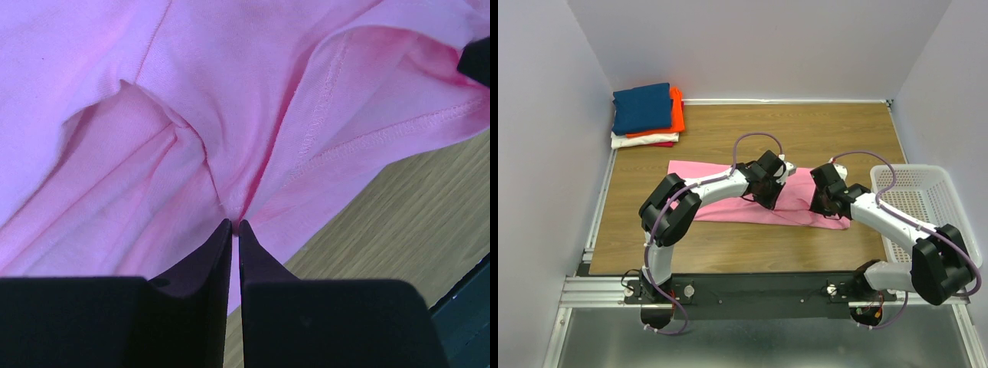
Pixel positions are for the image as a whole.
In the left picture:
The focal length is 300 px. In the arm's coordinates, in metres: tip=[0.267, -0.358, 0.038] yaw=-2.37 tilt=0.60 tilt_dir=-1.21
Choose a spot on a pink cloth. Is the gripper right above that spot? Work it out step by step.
Pink cloth: pixel (229, 93)
Going straight down, the gripper lands at: (229, 216)
Error right in the image ≈ 0.001 m
Error up in the image ≈ 0.063 m
Image right, in the arm's axes = (cos(yaw), sin(yaw)) = (cos(-2.37), sin(-2.37)) = (-0.717, -0.697)
Image up, in the arm's axes = (-sin(yaw), cos(yaw)) = (0.697, -0.717)
Move = error right × image right + error up × image up = 0.001 × (-0.717, -0.697) + 0.063 × (0.697, -0.717) = (0.043, -0.046) m
New position = tip + move = (0.267, -0.358) + (0.043, -0.046) = (0.310, -0.404) m
Length of the move = √(0.043² + (-0.046)²) = 0.063 m
Lined up (within 0.02 m)? 0.063 ≥ 0.02, so no
